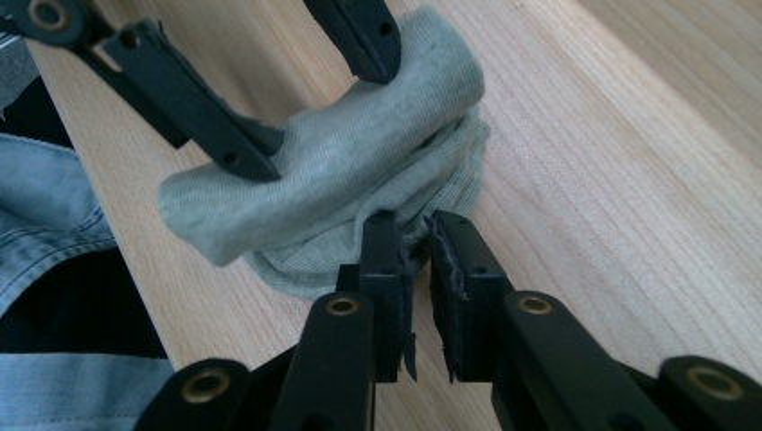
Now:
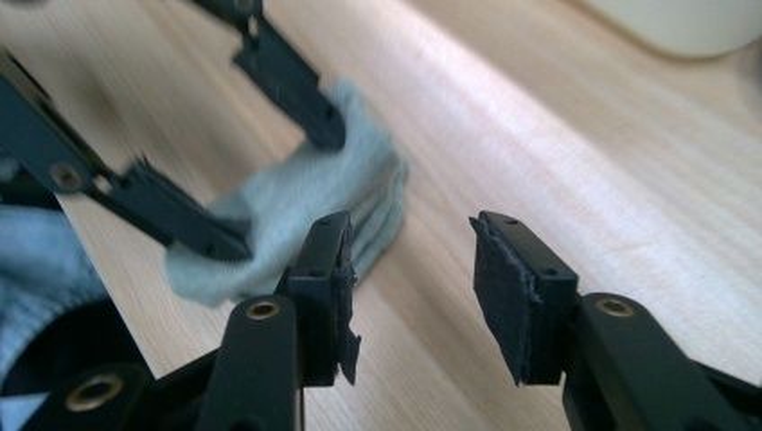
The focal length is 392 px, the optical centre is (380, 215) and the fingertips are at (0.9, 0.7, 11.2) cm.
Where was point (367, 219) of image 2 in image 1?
[439, 190]
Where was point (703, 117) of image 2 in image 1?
out of view
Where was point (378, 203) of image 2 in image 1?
[452, 172]
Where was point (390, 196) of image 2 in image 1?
[467, 167]
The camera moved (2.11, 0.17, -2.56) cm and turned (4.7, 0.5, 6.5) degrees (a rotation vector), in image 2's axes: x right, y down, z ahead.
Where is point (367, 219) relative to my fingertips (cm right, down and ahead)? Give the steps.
Same point in image 1: (439, 190)
Lens distortion: small
With the camera's turn undone = (439, 190) rotated by (-4.7, -0.5, -6.5) degrees = (434, 216)
Disparity in x = 434 - 367 = 67 px
Pixels from centre = 434 - 380 = 54 px
Depth = (focal length * move right - pixels from centre * move ahead) / disparity = (392 * 2.11 - 54 * (-2.56)) / 67 = (827.12 - (-138.24)) / 67 = 965.36 / 67 = 14.4 cm
Right of the camera = (x - centre x) * depth / focal length = (367 - 380) * 14.4 / 392 = -0.5 cm
Down from the camera = (y - centre y) * depth / focal length = (219 - 215) * 14.4 / 392 = 0.1 cm
From the fingertips = (right, down, depth) - fingertips = (-0.5, 0.1, 14.4) - (0.9, 0.7, 11.2) = (-1.4, -0.6, 3.2) cm
Between the fingers? no
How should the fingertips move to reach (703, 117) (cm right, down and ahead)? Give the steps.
Same point in image 1: out of view, so can't triangulate
Depth: about 13.8 cm
Right of the camera = (x - centre x) * depth / focal length = (703 - 380) * 13.8 / 392 = 11.4 cm
Down from the camera = (y - centre y) * depth / focal length = (117 - 215) * 13.8 / 392 = -3.5 cm
From the fingertips = (right, down, depth) - fingertips = (11.4, -3.5, 13.8) - (0.9, 0.7, 11.2) = (10.5, -4.2, 2.6) cm
Between the fingers? no
